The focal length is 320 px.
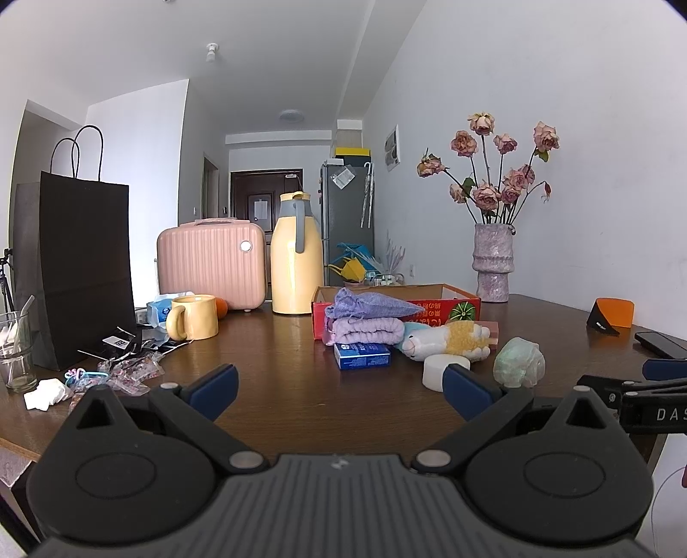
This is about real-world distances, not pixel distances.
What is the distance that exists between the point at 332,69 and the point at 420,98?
1314mm

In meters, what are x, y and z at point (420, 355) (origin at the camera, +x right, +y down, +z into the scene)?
(0.107, 0.092, 0.426)

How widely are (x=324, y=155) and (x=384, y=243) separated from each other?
2.582 meters

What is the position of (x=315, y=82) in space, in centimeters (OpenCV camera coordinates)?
(-27.8, -218.3, 289.3)

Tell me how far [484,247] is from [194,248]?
815 millimetres

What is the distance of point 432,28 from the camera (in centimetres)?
143.7

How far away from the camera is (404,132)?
224.1cm

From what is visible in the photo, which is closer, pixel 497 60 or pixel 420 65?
pixel 497 60

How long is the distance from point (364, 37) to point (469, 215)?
178.3 cm

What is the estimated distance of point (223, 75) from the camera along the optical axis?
2538 mm

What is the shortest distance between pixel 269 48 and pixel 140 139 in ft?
5.032

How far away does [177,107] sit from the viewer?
8.198 feet

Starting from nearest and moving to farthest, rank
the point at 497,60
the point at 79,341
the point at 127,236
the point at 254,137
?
the point at 79,341 → the point at 127,236 → the point at 497,60 → the point at 254,137

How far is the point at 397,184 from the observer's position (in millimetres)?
2528

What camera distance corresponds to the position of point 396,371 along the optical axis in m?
0.430

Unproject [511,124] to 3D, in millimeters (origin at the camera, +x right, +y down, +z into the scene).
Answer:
(643, -623, 980)

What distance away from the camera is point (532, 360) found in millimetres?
317

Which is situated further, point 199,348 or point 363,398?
point 199,348

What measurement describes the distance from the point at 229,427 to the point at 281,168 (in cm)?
503.1

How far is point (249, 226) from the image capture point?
0.791m

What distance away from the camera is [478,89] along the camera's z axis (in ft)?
3.782

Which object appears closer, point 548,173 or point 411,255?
point 548,173

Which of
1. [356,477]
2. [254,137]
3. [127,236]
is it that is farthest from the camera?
[254,137]
